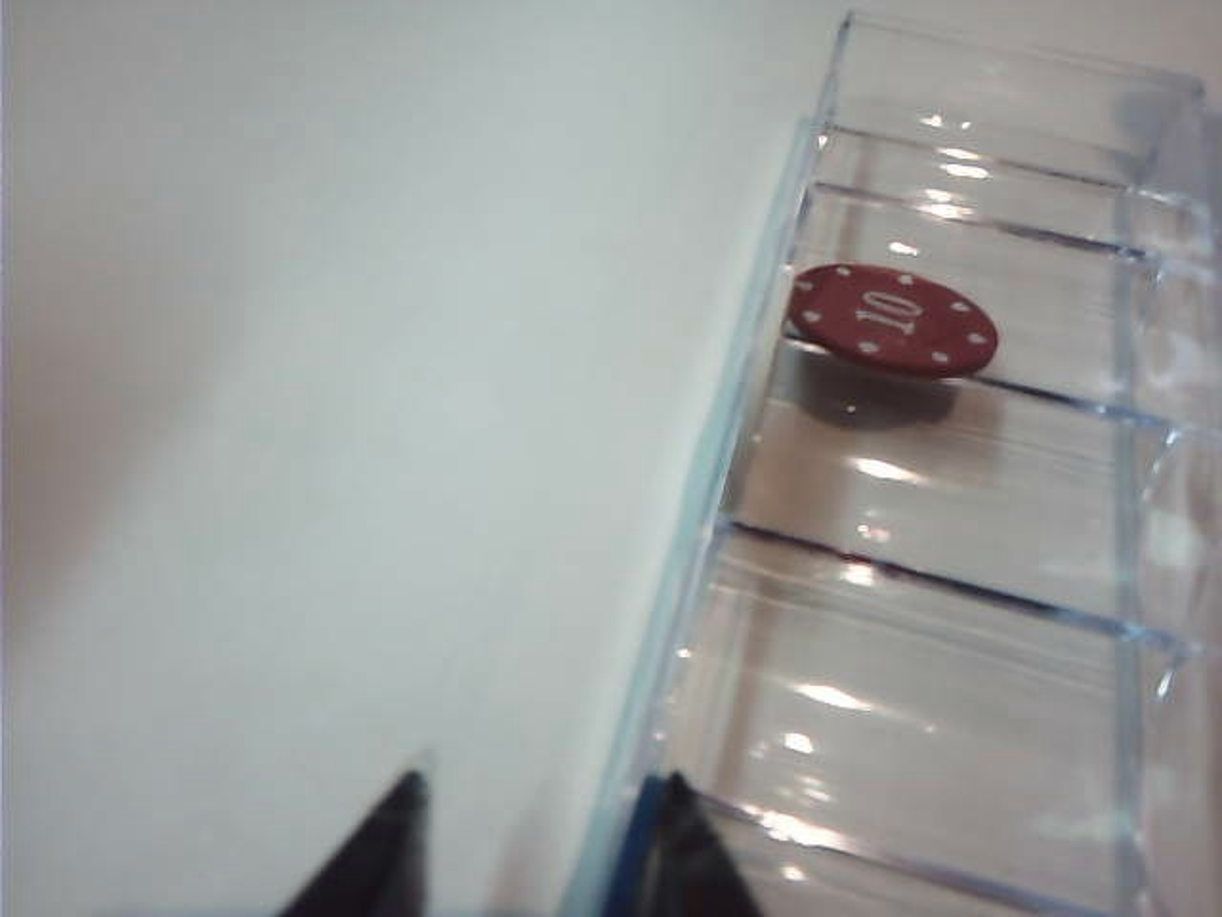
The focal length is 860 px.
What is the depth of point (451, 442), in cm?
15.9
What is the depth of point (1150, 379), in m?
0.17
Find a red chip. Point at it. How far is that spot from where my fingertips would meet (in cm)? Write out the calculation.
Where the fingertips would meet: pixel (542, 808), depth ≈ 9.5 cm
Red chip: pixel (888, 319), depth ≈ 15.6 cm
Ahead = object depth - fingertip depth = 15.6 - 9.5 = 6.1 cm
Right of the fingertips ≈ 5.6 cm
Down from the fingertips ≈ -6.3 cm
Total distance = √(ahead² + right² + down²) = √(6.1² + 5.6² + (-6.3)²) = 10.4 cm
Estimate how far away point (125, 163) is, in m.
0.20
